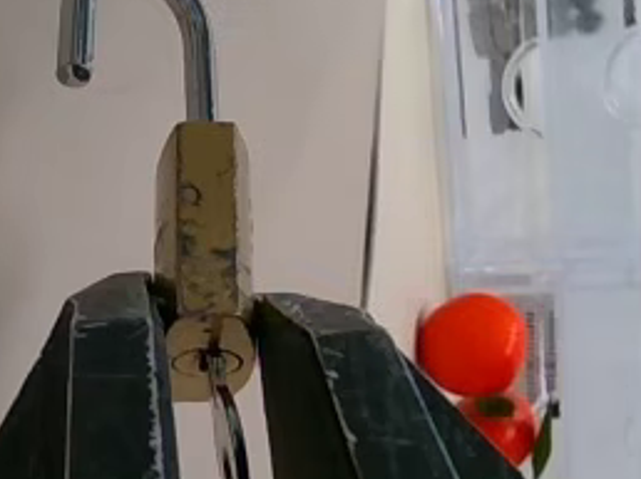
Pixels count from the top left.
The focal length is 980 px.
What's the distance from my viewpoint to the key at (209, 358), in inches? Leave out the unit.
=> 4.0
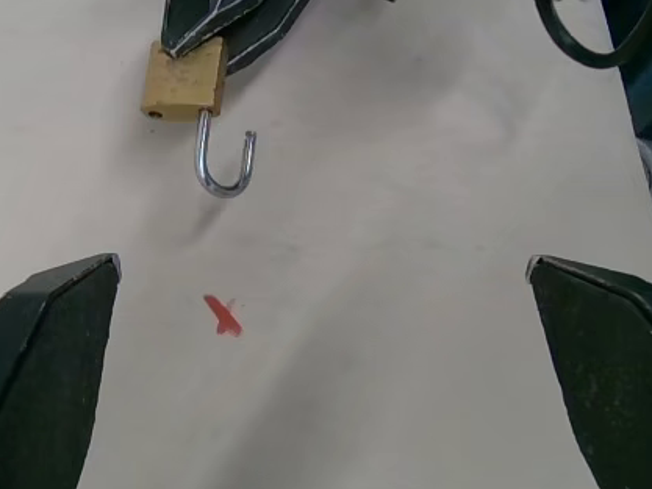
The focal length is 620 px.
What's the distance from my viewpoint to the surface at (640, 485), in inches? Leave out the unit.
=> 3.1
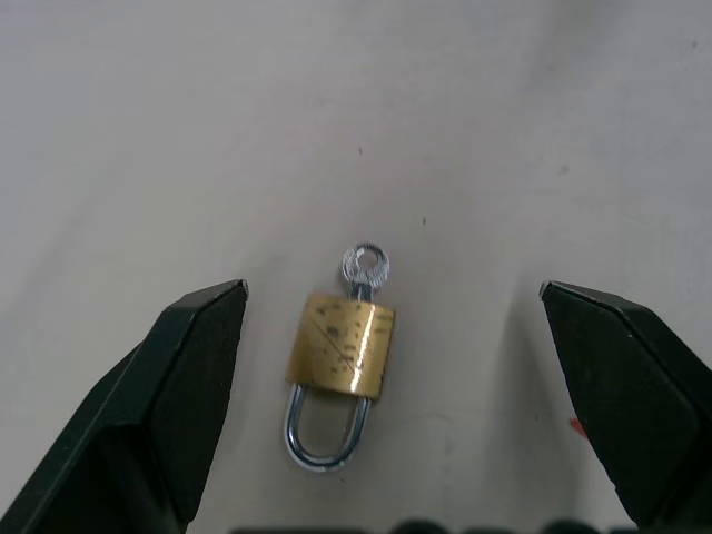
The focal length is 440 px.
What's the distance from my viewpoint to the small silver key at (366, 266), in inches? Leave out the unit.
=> 4.4
